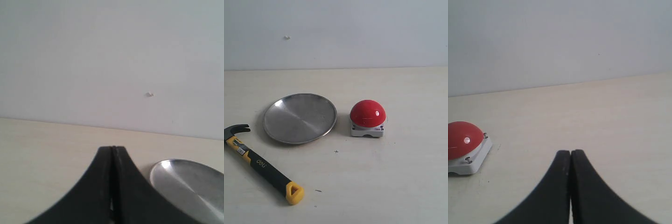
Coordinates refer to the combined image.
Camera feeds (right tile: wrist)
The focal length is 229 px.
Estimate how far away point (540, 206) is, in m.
0.069
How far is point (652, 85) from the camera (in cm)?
60.9
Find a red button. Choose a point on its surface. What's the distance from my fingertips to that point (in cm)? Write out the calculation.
Where the fingertips would meet: at (571, 168), depth ~ 12.0 cm
Red button: at (456, 140), depth ~ 38.6 cm
Forward = object depth - fingertip depth = 38.6 - 12.0 = 26.6 cm
Right of the fingertips ~ -18.8 cm
Down from the fingertips ~ 2.8 cm
Distance = sqrt(forward**2 + right**2 + down**2) = sqrt(26.6**2 + (-18.8)**2 + 2.8**2) = 32.7 cm
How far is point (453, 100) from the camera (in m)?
0.670
